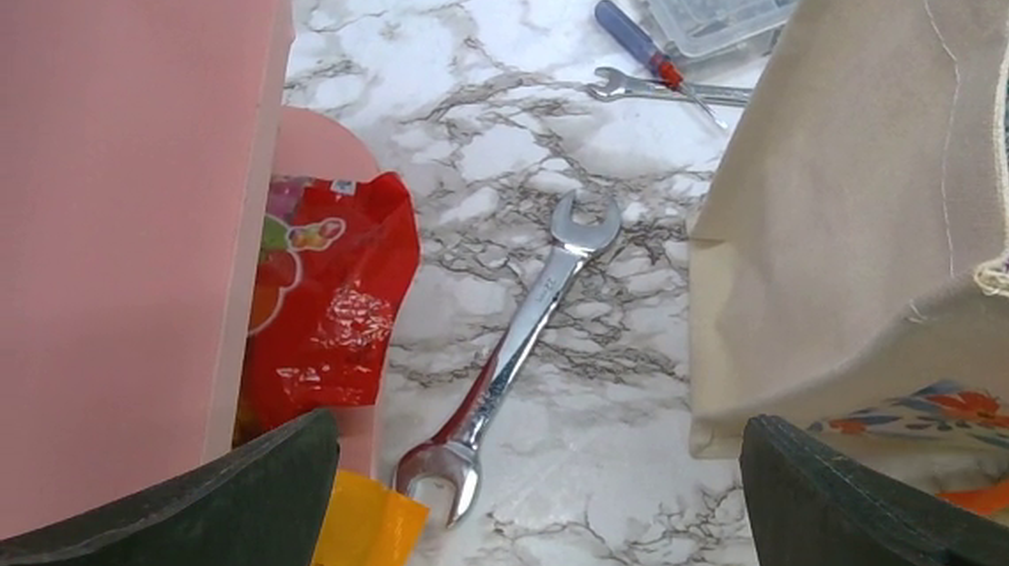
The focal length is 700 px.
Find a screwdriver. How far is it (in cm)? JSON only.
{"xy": [611, 18], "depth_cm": 48.2}
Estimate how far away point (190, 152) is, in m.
0.232
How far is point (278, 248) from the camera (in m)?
0.339
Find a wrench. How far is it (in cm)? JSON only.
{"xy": [446, 460], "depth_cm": 38.6}
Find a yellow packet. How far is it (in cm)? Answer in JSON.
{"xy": [372, 524], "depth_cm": 31.8}
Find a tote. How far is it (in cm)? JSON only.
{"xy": [859, 310], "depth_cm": 22.6}
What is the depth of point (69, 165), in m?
0.231
